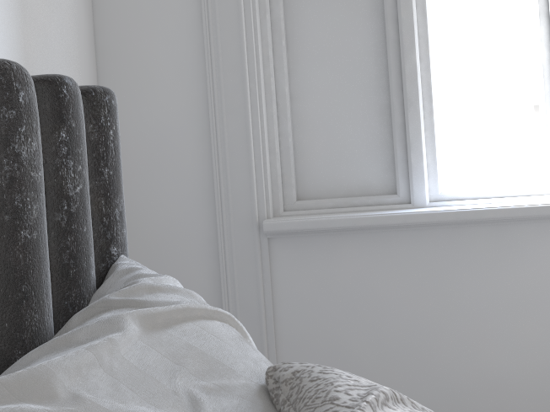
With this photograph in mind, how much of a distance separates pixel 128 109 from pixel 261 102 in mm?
483

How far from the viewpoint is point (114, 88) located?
2.68 metres

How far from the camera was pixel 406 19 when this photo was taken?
8.53 ft

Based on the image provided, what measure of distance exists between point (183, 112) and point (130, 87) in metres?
0.22

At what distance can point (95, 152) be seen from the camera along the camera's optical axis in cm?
125

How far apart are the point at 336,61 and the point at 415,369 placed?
1131 millimetres

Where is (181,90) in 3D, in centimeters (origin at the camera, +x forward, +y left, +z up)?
(264, 33, 41)

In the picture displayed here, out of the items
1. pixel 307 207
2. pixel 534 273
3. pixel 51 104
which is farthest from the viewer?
pixel 307 207

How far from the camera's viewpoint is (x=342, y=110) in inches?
107

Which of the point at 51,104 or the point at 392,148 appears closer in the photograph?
the point at 51,104

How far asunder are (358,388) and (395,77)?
1.87 metres

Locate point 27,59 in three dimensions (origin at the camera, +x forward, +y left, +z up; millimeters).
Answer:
(2133, 710, 421)

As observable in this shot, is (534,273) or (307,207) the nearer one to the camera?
(534,273)

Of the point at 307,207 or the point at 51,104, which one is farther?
the point at 307,207

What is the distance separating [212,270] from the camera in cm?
267

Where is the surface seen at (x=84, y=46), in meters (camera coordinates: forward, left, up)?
(2.58, 0.66, 0.55)

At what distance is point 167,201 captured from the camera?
2.68 meters

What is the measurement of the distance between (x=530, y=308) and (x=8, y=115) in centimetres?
205

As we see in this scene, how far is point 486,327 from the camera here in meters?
2.56

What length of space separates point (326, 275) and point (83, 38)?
3.86 ft

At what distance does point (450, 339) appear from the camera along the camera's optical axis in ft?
8.46

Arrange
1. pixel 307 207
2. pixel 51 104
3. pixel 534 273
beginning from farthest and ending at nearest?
pixel 307 207 > pixel 534 273 > pixel 51 104

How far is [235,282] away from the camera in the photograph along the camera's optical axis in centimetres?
264
